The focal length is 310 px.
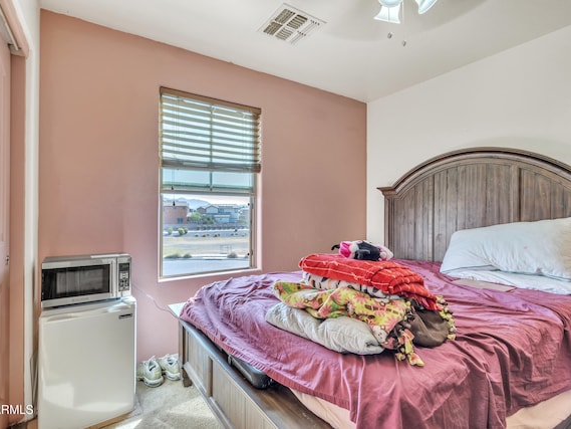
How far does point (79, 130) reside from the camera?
2.21 metres

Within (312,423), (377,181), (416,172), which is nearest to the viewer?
(312,423)

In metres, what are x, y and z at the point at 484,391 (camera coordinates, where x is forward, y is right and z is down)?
(1.03, 0.66, 0.59)

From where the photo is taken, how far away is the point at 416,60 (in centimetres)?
280

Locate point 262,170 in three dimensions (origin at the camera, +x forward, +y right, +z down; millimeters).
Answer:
(3053, -230, -439)

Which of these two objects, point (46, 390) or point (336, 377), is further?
point (46, 390)

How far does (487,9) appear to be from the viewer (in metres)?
2.09

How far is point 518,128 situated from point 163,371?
137 inches

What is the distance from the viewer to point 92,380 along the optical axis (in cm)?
177

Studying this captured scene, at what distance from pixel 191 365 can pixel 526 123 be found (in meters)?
3.17

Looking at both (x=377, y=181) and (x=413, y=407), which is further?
(x=377, y=181)

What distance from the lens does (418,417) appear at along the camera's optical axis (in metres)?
0.86

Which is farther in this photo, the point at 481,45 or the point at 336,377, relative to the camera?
the point at 481,45

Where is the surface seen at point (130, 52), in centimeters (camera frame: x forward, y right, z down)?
(240, -121, -127)

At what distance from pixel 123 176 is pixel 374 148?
2.79m

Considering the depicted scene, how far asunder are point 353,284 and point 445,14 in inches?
80.4

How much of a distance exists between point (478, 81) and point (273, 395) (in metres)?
3.09

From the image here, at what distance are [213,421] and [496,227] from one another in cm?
245

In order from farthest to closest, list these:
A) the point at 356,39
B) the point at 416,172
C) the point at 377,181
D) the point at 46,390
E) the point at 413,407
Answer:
the point at 377,181, the point at 416,172, the point at 356,39, the point at 46,390, the point at 413,407

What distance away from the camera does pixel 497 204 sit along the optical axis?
8.55 ft

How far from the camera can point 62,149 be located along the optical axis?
2.15m

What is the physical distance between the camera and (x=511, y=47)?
2596mm

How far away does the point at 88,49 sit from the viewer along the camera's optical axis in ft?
7.35
